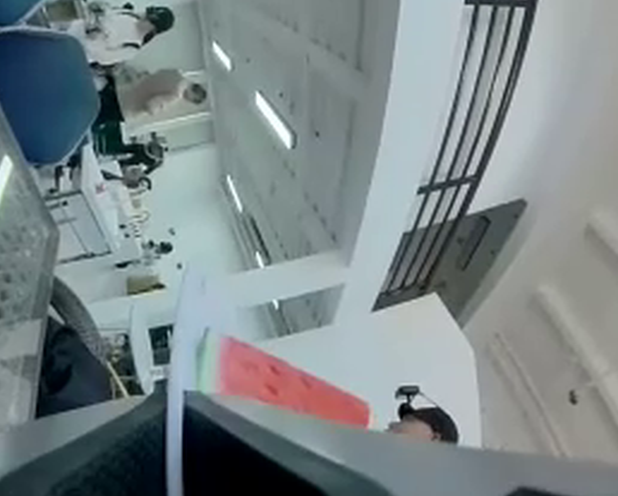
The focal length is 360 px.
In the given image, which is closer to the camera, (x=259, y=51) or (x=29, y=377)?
(x=29, y=377)

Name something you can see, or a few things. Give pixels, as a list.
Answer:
- wedge (288, 384)

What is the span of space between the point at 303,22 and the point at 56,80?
2.871 meters

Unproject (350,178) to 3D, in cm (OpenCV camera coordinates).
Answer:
(35.7, -56.7, 309.2)

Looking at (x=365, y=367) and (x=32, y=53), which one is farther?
(x=365, y=367)

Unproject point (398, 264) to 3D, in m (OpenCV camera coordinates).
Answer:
(0.906, 0.171, 3.856)

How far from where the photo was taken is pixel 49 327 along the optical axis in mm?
769

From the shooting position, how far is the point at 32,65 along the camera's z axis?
0.686 m

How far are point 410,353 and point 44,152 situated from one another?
3664mm

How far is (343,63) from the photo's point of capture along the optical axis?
271.7 centimetres

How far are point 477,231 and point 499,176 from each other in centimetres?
240.2

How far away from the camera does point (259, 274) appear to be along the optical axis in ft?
10.204

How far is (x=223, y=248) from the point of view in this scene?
6385 millimetres

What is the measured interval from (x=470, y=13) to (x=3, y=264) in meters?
2.685

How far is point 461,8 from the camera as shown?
1.830 m

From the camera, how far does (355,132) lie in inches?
116.41

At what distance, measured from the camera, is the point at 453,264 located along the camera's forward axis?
6501 mm

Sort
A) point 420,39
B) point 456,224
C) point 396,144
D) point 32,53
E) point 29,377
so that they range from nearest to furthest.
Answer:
point 29,377, point 32,53, point 420,39, point 396,144, point 456,224
